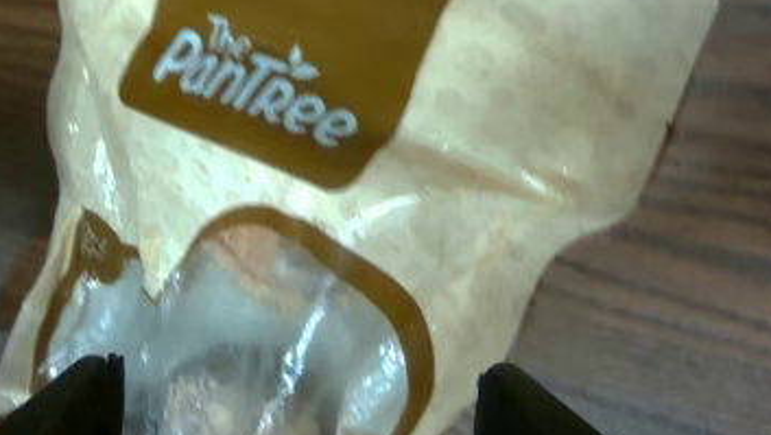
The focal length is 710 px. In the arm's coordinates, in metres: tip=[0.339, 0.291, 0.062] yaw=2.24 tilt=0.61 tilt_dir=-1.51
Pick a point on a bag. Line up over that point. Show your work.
Bag: at (370, 77)
Where the gripper would land: (432, 295)
Error right in the image ≈ -0.011 m
Error up in the image ≈ 0.042 m
Image right, in the arm's axes = (cos(yaw), sin(yaw)) = (cos(2.24), sin(2.24)) = (-0.620, 0.784)
Image up, in the arm's axes = (-sin(yaw), cos(yaw)) = (-0.784, -0.620)
Move = error right × image right + error up × image up = -0.011 × (-0.620, 0.784) + 0.042 × (-0.784, -0.620) = (-0.026, -0.035) m
Goal = tip + move = (0.339, 0.291) + (-0.026, -0.035) = (0.313, 0.256) m
Length of the move = √((-0.026)² + (-0.035)²) = 0.044 m
Lined up before moving (within 0.02 m)? 0.044 ≥ 0.02, so no
